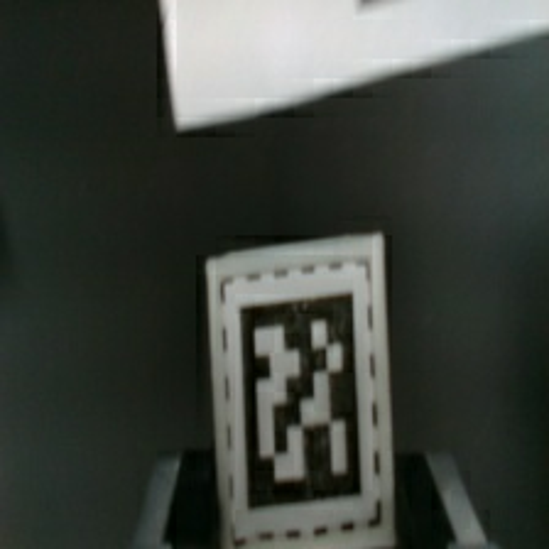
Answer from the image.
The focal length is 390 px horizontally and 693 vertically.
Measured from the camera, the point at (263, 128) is 11.9 cm away.
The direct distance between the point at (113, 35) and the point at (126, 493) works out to 8.2 cm.
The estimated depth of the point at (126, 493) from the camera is 12.6 cm.
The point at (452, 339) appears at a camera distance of 12.2 cm.
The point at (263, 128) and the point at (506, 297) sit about 8.1 cm from each other.
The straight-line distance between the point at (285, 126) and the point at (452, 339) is 6.5 cm.
